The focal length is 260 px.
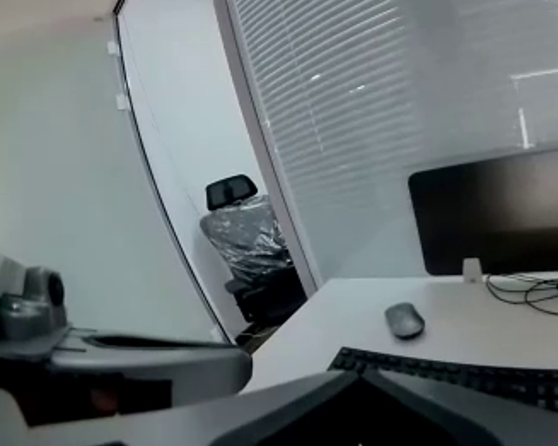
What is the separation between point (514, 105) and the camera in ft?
1.042

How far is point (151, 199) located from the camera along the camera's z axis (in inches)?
56.16

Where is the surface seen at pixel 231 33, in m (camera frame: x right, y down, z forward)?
(-0.170, -0.559, 0.711)

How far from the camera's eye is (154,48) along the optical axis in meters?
1.686

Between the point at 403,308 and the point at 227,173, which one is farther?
the point at 227,173

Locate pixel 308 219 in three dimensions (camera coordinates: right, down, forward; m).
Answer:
(0.083, -0.010, 0.752)

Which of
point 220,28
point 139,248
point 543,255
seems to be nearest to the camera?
point 543,255

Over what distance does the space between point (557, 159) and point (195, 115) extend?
6.794ft

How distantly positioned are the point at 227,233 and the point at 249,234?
0.142 meters

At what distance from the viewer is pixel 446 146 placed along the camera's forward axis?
43.1 cm

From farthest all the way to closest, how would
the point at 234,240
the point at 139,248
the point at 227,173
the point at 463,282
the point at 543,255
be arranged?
1. the point at 227,173
2. the point at 234,240
3. the point at 139,248
4. the point at 463,282
5. the point at 543,255

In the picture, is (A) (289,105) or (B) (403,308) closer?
(B) (403,308)

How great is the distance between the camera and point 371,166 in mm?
564

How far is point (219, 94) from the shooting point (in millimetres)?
2043

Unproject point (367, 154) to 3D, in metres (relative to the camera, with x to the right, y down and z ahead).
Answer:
(0.197, -0.161, 0.562)

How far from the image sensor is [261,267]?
1.681 meters

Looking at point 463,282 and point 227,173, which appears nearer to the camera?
point 463,282

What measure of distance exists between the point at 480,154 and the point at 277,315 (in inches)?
46.50

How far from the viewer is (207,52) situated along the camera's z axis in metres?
1.984

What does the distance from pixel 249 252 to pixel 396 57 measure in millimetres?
1413

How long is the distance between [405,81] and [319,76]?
0.706 ft

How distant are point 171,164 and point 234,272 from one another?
0.829 metres

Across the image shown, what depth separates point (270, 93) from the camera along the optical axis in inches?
27.91
